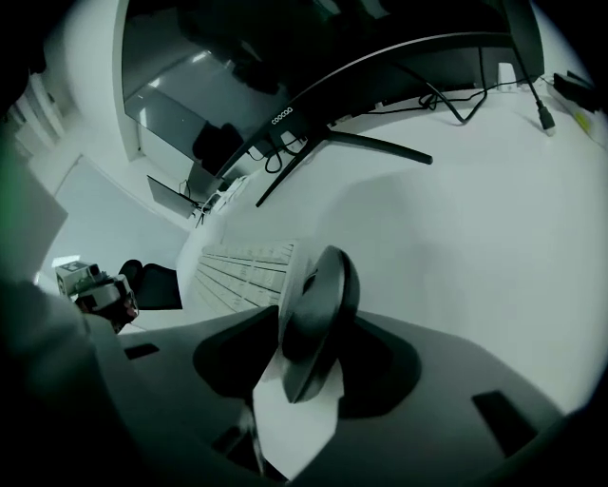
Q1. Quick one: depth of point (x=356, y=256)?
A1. ~12.3 centimeters.

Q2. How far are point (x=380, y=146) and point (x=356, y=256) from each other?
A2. ~15.5 centimeters.

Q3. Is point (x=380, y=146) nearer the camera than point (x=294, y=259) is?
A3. No.

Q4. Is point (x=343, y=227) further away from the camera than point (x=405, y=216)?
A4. Yes.

